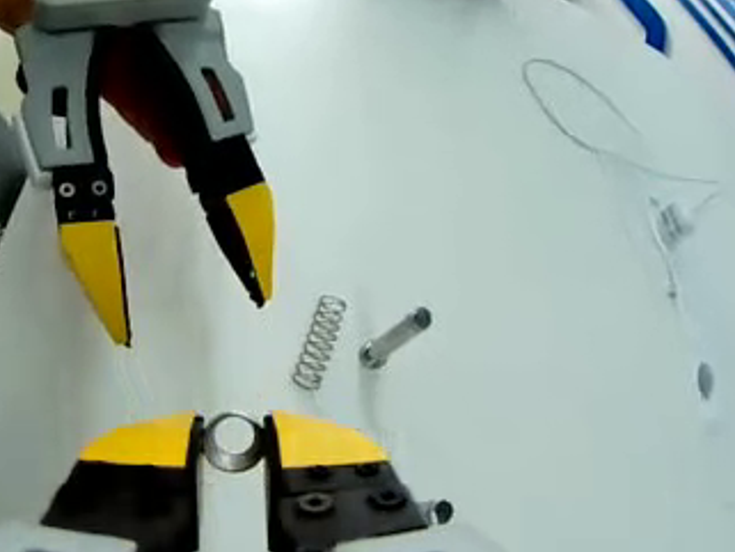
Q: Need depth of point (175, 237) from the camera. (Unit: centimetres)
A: 25.9
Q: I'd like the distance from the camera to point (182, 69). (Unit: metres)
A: 0.174
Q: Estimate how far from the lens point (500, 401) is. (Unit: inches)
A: 11.6
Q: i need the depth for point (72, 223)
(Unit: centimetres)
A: 14.3
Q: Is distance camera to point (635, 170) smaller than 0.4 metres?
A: No
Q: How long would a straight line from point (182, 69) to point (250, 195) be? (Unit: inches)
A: 2.4
